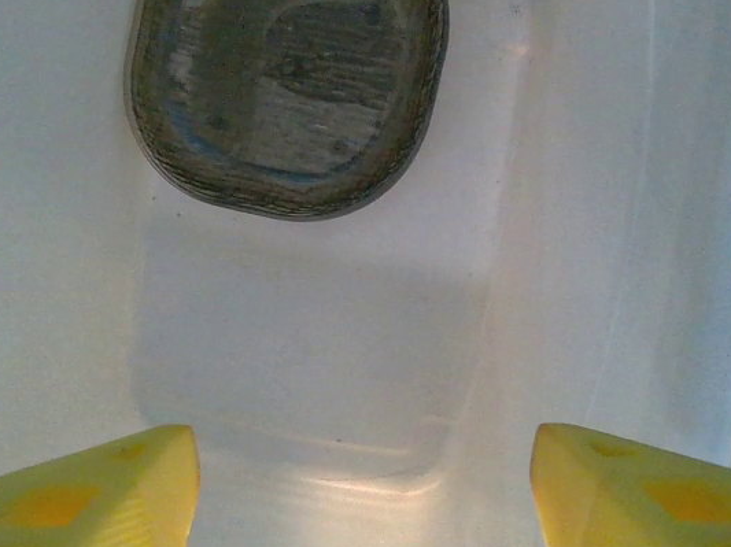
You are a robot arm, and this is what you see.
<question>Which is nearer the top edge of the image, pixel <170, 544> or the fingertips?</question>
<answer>The fingertips</answer>
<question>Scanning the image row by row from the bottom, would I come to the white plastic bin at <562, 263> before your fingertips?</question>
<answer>No</answer>
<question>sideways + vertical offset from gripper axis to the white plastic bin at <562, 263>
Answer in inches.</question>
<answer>Right 4.1 inches; down 2.2 inches</answer>
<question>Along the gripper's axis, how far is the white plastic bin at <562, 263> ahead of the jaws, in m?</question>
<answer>0.178 meters</answer>
